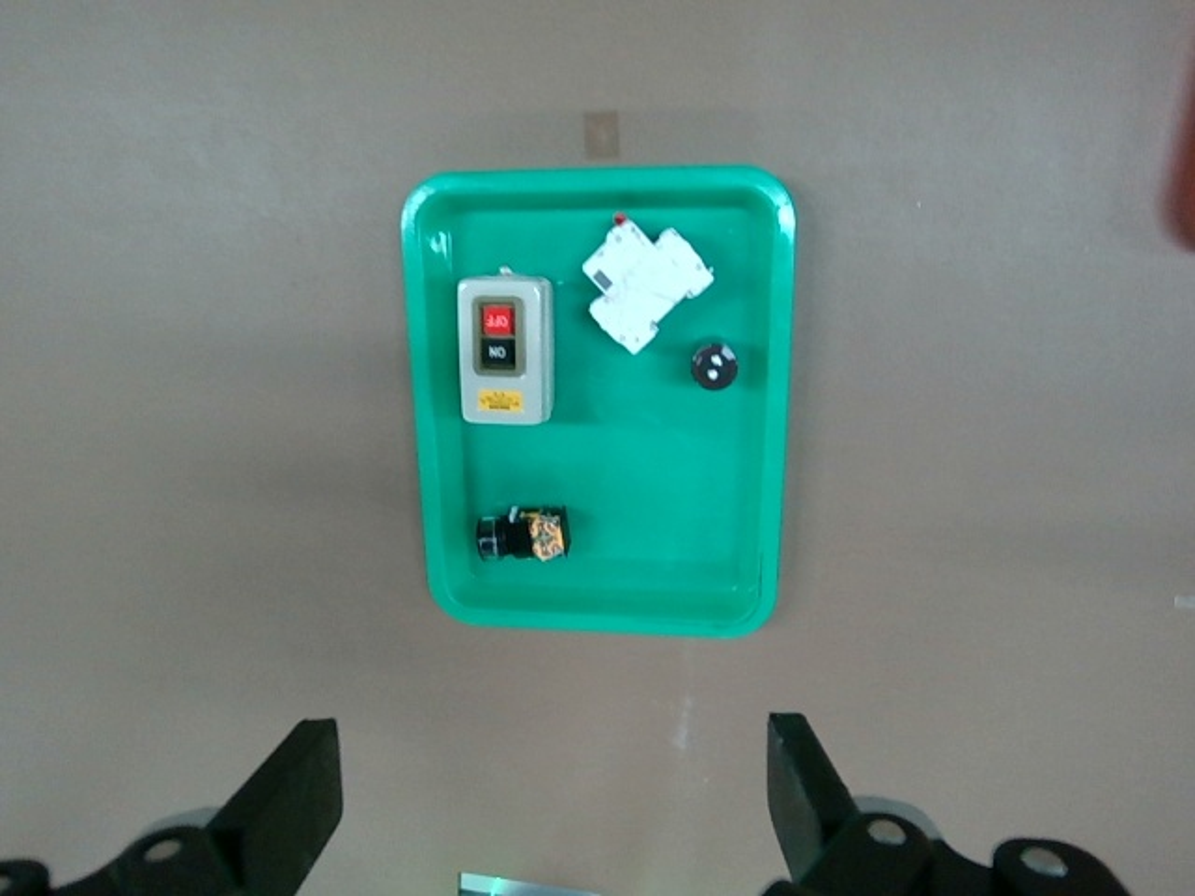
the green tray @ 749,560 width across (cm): 26.4
